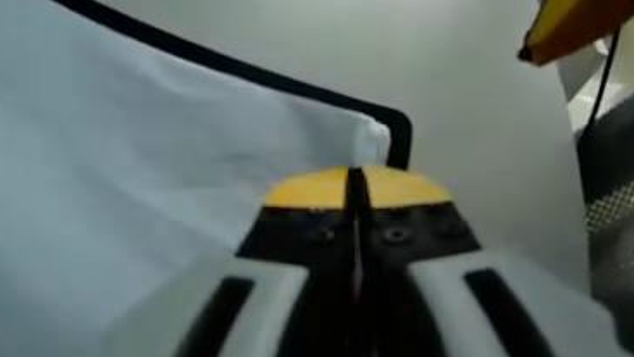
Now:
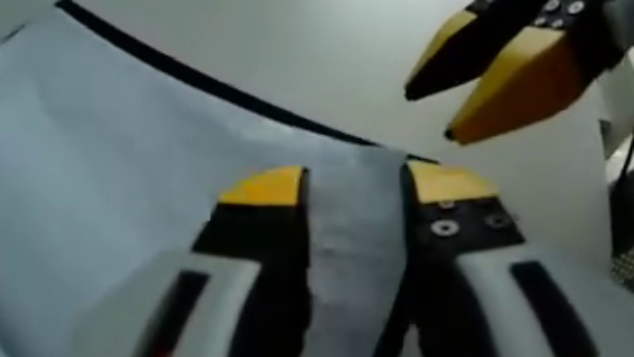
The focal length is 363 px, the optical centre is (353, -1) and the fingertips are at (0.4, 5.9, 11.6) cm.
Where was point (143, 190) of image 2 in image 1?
[80, 159]
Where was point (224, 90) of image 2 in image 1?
[165, 40]
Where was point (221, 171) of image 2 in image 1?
[162, 132]
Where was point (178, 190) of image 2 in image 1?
[116, 158]
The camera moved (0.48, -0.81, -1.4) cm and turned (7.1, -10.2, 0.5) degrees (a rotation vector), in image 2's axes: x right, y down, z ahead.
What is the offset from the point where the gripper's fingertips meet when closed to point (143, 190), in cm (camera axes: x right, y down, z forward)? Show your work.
Same point in image 1: (80, 159)
Lens distortion: too large to triangulate
Estimated depth ≈ 12.2 cm
Right of the camera ≈ -9.1 cm
Down from the camera ≈ 8.3 cm
From the fingertips = (right, down, depth) − fingertips = (-9.1, 8.3, 12.2) − (0.4, 5.9, 11.6) = (-9.5, 2.4, 0.6) cm
Between the fingers? no
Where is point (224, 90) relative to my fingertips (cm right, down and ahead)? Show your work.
Same point in image 1: (165, 40)
Lens distortion: too large to triangulate
Estimated depth ≈ 19.0 cm
Right of the camera ≈ -7.2 cm
Down from the camera ≈ 5.1 cm
From the fingertips = (right, down, depth) − fingertips = (-7.2, 5.1, 19.0) − (0.4, 5.9, 11.6) = (-7.6, -0.8, 7.4) cm
Between the fingers? no
